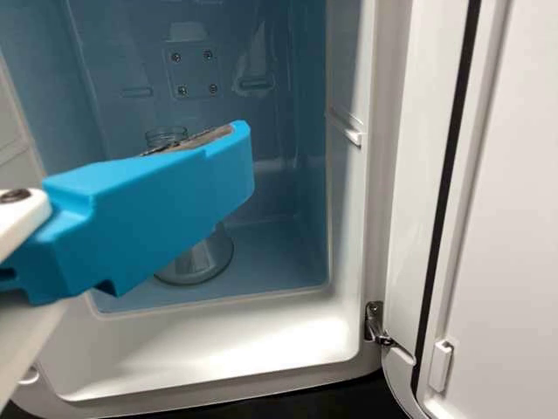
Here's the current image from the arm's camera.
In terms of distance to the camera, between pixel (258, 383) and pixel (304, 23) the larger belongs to pixel (304, 23).
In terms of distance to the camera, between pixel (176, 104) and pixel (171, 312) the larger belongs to pixel (176, 104).
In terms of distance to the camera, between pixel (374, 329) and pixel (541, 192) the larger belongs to pixel (374, 329).
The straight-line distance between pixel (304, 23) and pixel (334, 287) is twenty-two centimetres.
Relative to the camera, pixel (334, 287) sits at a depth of thirty-two centimetres.
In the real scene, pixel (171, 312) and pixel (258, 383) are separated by ten centimetres, point to point.
